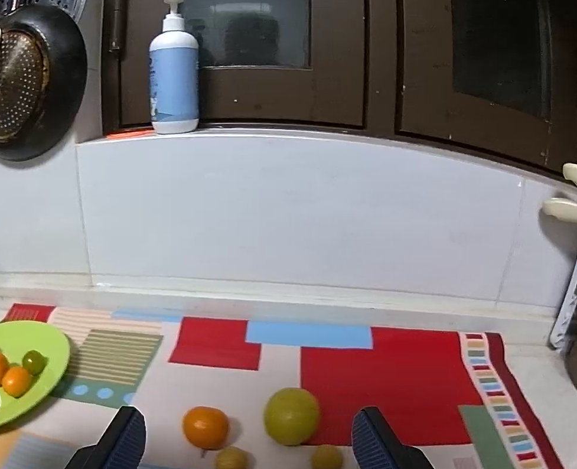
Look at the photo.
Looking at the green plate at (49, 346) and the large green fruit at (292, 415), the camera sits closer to the large green fruit.
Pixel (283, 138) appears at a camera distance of 0.410 m.
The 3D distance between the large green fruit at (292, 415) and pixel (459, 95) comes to 0.460 m.
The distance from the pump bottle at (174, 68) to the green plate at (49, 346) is 0.368 m.
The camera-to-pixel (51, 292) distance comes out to 0.450 m.
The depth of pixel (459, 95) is 0.450 m.
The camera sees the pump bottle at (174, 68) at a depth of 0.390 m.
